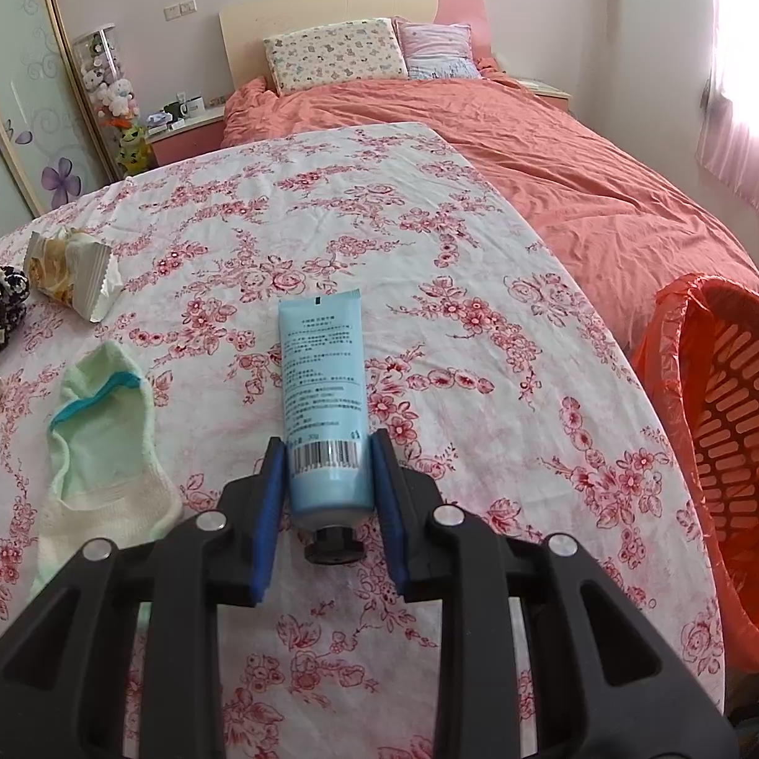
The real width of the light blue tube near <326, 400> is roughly 0.027 metres.
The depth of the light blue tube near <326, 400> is 0.121 metres.
